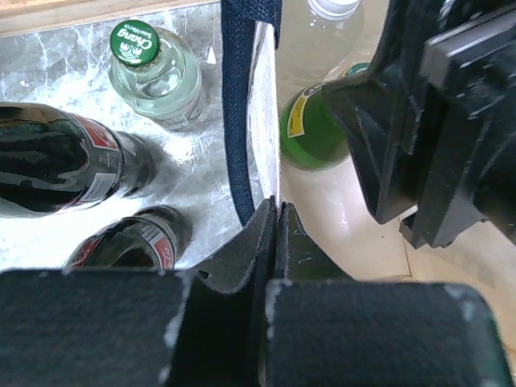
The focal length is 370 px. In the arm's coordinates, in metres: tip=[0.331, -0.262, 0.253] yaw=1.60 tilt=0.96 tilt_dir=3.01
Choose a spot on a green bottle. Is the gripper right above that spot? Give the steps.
Green bottle: at (313, 145)
Where the gripper would land: (240, 196)
Offset right in the picture ~ 0.045 m
Offset up in the picture ~ 0.042 m
Picture right, in the arm's axes = (cos(yaw), sin(yaw)) = (cos(1.60), sin(1.60)) = (-0.029, 1.000)
Picture up, in the arm's axes = (-sin(yaw), cos(yaw)) = (-1.000, -0.029)
Move = offset right * picture right + offset up * picture up = 0.045 * (-0.029, 1.000) + 0.042 * (-1.000, -0.029) = (-0.043, 0.044) m
Goal = tip + move = (0.331, -0.262) + (-0.043, 0.044) = (0.288, -0.218) m
Distance to move = sqrt((-0.043)**2 + 0.044**2) = 0.062 m
Lined up (within 0.02 m)? 0.062 >= 0.02, so no
